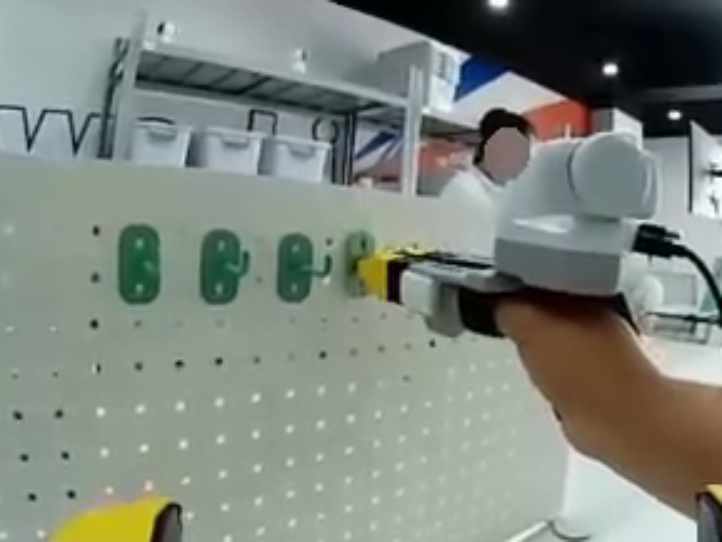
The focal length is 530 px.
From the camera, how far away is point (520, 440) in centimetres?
51.2

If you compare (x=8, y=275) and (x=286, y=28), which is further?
(x=286, y=28)

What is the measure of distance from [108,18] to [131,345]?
267.0 cm

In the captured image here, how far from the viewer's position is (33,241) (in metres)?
0.25

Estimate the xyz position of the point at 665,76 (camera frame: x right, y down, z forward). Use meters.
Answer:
(2.887, -1.890, 4.222)

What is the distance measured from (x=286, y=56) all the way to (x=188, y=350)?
2.94 meters

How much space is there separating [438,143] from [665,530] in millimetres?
3149

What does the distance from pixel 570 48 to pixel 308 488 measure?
4.43 m

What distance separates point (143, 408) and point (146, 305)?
62 mm

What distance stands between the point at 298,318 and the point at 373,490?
16.1 cm

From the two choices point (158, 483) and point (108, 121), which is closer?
point (158, 483)

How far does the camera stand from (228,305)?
319mm

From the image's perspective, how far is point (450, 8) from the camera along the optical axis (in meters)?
3.39

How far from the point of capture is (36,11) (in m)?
2.03

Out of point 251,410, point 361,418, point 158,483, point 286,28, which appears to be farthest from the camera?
point 286,28

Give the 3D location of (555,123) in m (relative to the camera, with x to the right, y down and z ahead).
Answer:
(1.791, -1.378, 4.546)

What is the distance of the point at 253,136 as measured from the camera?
226.1 centimetres

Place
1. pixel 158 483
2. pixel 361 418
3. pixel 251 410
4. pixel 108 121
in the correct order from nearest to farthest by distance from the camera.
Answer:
pixel 158 483 < pixel 251 410 < pixel 361 418 < pixel 108 121

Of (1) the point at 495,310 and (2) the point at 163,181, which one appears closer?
(1) the point at 495,310

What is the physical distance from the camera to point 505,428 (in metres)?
0.49

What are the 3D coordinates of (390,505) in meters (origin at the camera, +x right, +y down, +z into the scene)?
(0.021, 0.197, 0.414)

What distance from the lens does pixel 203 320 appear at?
310mm

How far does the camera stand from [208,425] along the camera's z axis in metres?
0.32
